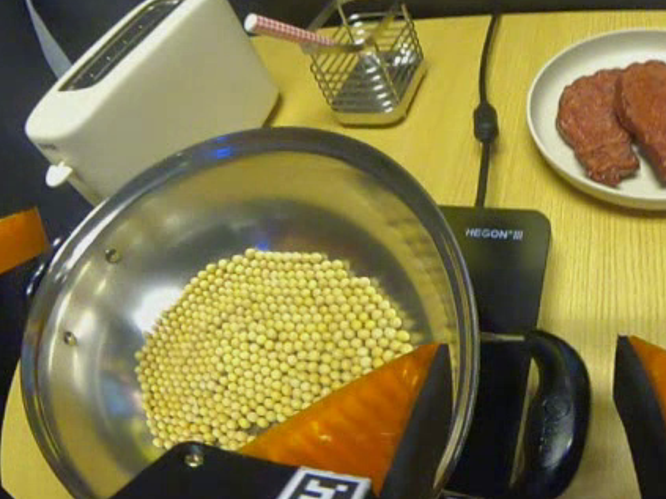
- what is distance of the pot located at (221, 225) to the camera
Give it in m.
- 0.292 metres
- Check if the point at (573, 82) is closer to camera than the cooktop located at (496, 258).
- No
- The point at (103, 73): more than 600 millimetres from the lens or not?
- No
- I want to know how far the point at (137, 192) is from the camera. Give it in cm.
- 28.1 centimetres
